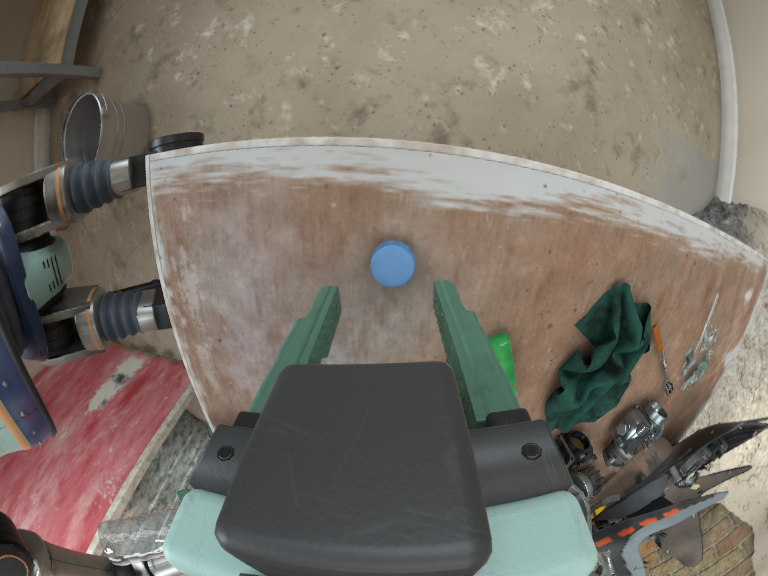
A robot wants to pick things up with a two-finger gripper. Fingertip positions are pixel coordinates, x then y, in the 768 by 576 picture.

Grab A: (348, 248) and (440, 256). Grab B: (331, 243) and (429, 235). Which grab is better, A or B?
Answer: A

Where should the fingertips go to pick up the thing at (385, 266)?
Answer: [[359, 261], [428, 260]]

